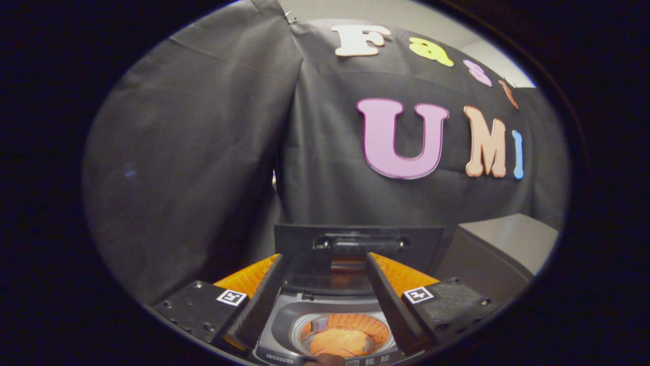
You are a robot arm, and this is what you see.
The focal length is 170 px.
- What's the z-distance of the spot at pixel 260,223 from the camera?
- Looking through the camera, the spot at pixel 260,223 is about 15.8 inches away.
- Say which is nearer to the lens: the spot at pixel 196,253 or the spot at pixel 343,80.
- In this photo, of the spot at pixel 196,253 and the spot at pixel 343,80, the one closer to the camera is the spot at pixel 196,253.
- Give me the depth of the spot at pixel 385,127.
- The z-distance from the camera to the spot at pixel 385,127 is 19.4 inches.
- How far from the camera would you say the spot at pixel 287,149 is?
- The spot at pixel 287,149 lies at roughly 18.2 inches from the camera.
